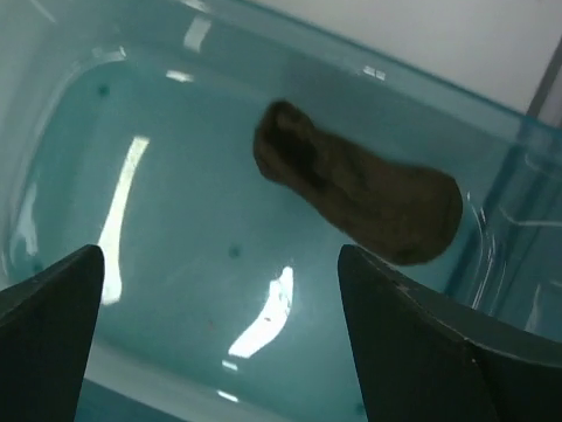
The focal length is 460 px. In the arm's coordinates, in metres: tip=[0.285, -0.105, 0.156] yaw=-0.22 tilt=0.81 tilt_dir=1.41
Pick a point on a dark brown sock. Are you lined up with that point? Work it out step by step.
Dark brown sock: pixel (401, 211)
Spot straight below the gripper: (236, 212)
Error right in the image ≈ 0.093 m
Error up in the image ≈ 0.003 m
Image right, in the arm's axes = (cos(yaw), sin(yaw)) = (cos(-0.22), sin(-0.22)) = (0.976, -0.218)
Image up, in the arm's axes = (-sin(yaw), cos(yaw)) = (0.218, 0.976)
Move = error right · image right + error up · image up = 0.093 · (0.976, -0.218) + 0.003 · (0.218, 0.976) = (0.091, -0.017) m
Goal = tip + move = (0.285, -0.105) + (0.091, -0.017) = (0.376, -0.122) m
Distance to move = √(0.091² + (-0.017)²) = 0.093 m
Lined up (within 0.02 m)? 0.093 ≥ 0.02, so no
